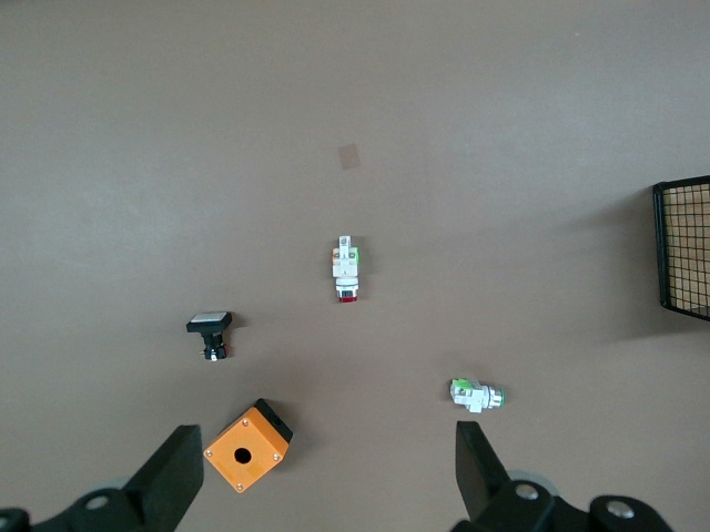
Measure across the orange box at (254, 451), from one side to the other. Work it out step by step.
True size ≈ 7.4 cm
Edge pixels: (230, 424), (270, 469)
Size in pixels = √((270 - 230)² + (469 - 424)²) = 60 px
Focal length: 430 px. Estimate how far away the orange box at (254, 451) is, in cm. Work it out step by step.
Distance from the camera = focal length · true size / size in pixels = 430 · 7.4 / 60 = 53.0 cm
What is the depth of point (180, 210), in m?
0.56
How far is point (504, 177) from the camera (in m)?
0.53
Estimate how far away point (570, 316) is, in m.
0.55
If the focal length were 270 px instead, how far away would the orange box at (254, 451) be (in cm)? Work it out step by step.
Distance from the camera = focal length · true size / size in pixels = 270 · 7.4 / 60 = 33.3 cm
